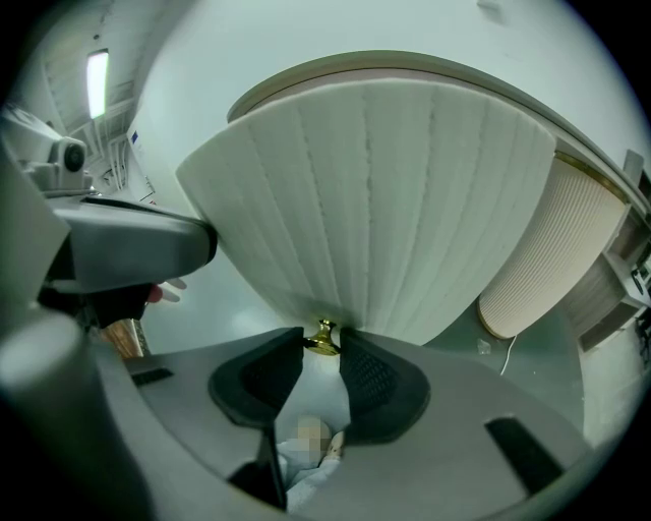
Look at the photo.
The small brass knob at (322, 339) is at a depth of 0.11 metres.
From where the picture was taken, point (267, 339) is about 0.08 metres away.
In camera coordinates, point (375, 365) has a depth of 0.07 metres.
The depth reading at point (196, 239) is 0.06 metres.
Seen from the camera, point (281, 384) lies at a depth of 0.09 metres.
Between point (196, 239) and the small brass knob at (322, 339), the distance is 0.10 metres.
